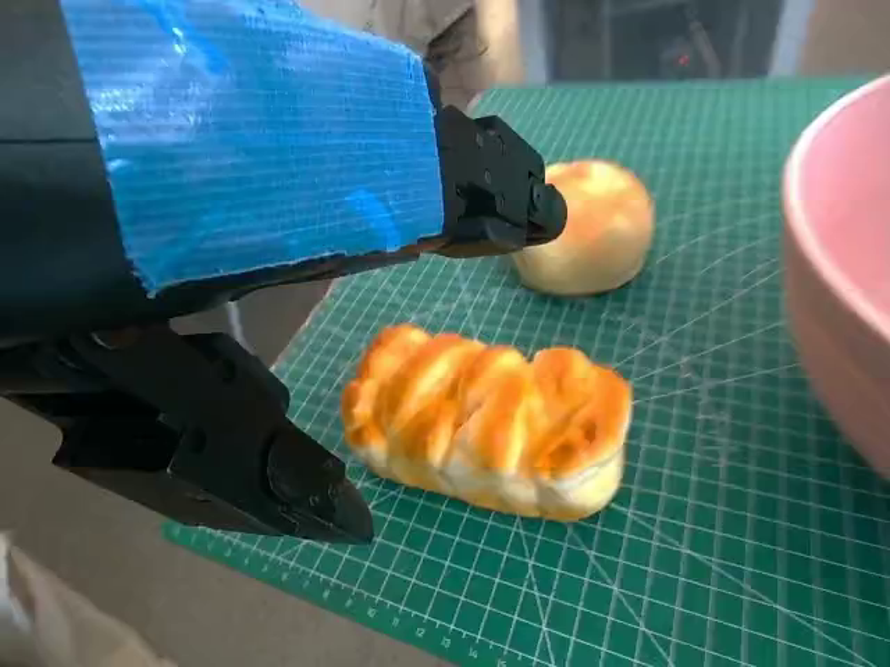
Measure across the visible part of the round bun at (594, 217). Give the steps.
True span ≈ 7.0 cm
Edge pixels: (563, 294), (616, 165)
Apparent span = √((616 - 563)² + (294 - 165)²) = 139 px
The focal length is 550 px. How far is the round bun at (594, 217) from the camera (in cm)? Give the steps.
Depth = focal length × true span / apparent span = 550 × 7.0 / 139 = 27.7 cm
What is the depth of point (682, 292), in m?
0.266
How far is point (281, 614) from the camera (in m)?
0.194
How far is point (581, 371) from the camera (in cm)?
19.8
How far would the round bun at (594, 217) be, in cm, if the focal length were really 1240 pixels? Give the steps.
Depth = focal length × true span / apparent span = 1240 × 7.0 / 139 = 62.4 cm
